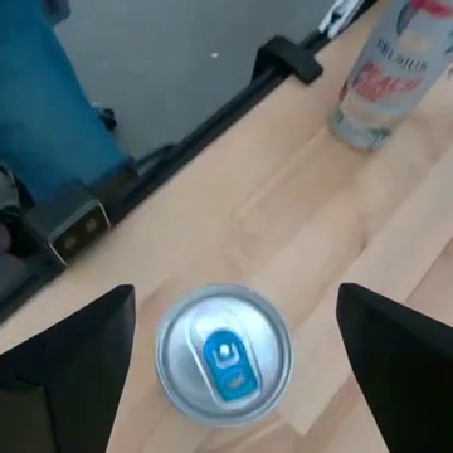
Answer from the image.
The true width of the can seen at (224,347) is 0.052m.
